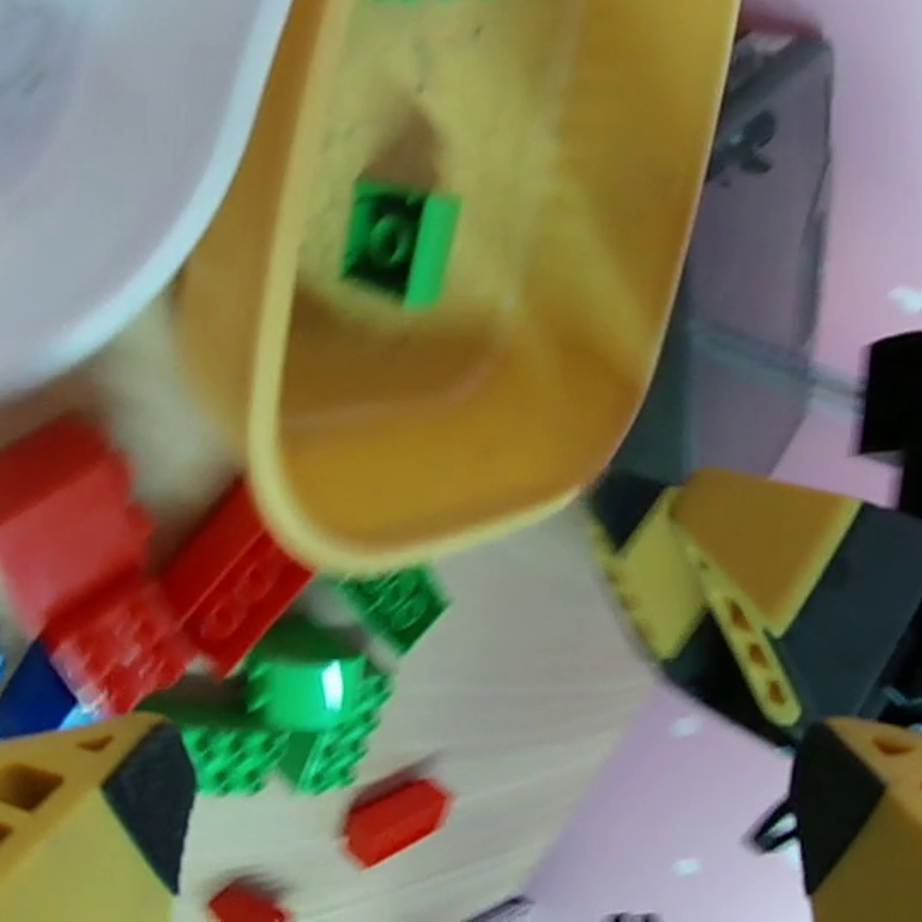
1. How far are the fingers' ends from the white tray at x=31, y=60? Use cm. Leave out the unit.
16.6
2. The yellow tray at x=402, y=437 — left of the gripper or not?
Yep
3. How far does the hand have to reach forward to get level with the yellow tray at x=402, y=437? Use cm. Leave out the unit.
15.2
